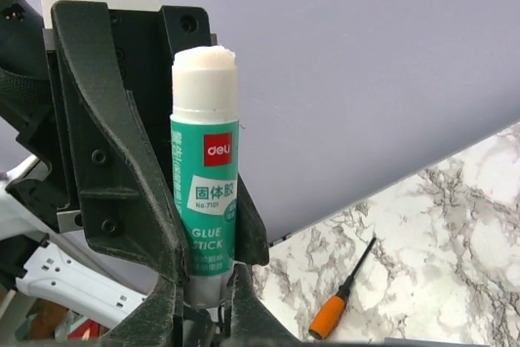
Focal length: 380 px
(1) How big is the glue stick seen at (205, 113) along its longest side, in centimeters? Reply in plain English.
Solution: At its longest, the glue stick seen at (205, 113) measures roughly 7.7 centimeters.
